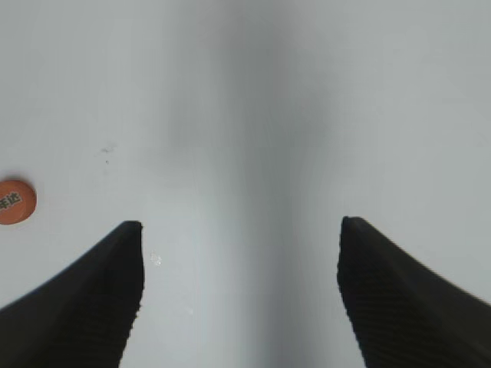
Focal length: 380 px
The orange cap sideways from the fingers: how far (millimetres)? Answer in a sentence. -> The left-right offset of the orange cap with respect to the end effector is 145 mm left.
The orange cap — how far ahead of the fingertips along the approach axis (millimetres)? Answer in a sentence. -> Only counting the approach direction, the orange cap is forward of the fingertip plane by 123 mm.
